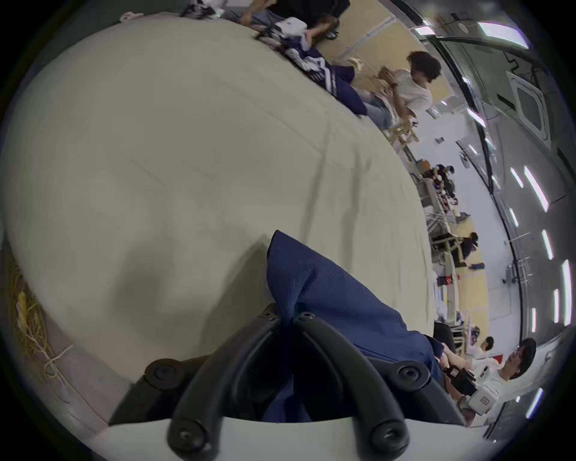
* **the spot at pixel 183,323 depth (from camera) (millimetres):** 113
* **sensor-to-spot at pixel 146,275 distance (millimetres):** 106
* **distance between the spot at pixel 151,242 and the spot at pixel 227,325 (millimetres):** 98
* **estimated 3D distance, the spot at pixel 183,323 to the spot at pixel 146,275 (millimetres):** 50
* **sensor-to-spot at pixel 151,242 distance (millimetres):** 115
